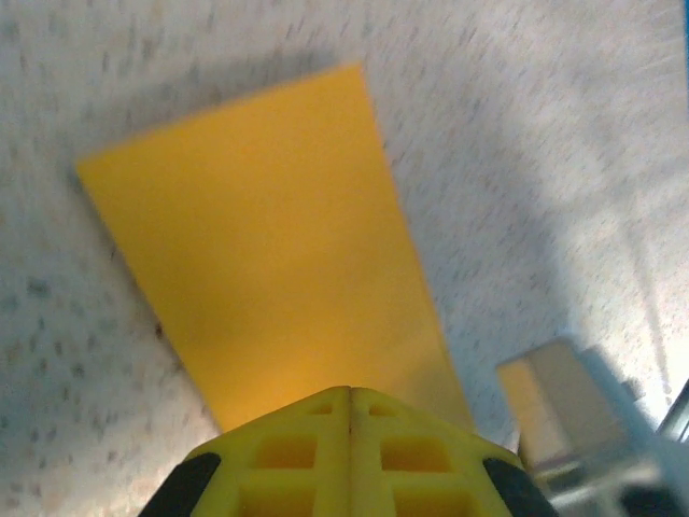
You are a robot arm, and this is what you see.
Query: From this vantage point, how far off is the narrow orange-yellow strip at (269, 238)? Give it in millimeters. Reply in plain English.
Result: It's 131mm away.
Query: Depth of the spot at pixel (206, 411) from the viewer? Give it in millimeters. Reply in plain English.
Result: Close to 121mm.
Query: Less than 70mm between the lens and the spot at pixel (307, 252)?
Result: No
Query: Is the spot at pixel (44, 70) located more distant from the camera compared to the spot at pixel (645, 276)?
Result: No
